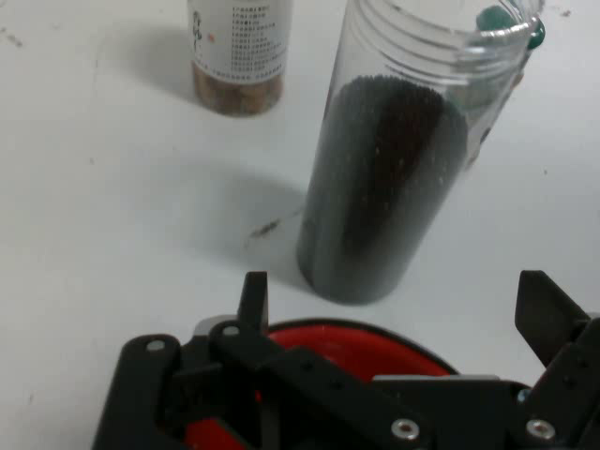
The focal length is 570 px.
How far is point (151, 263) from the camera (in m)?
0.315
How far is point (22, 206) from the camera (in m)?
0.326
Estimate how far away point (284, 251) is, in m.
0.330
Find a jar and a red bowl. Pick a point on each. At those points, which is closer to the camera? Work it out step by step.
Jar: pixel (238, 37), depth ≈ 33.0 cm
Red bowl: pixel (366, 351), depth ≈ 24.2 cm
Comparison: 24.2 < 33.0
Closer: red bowl
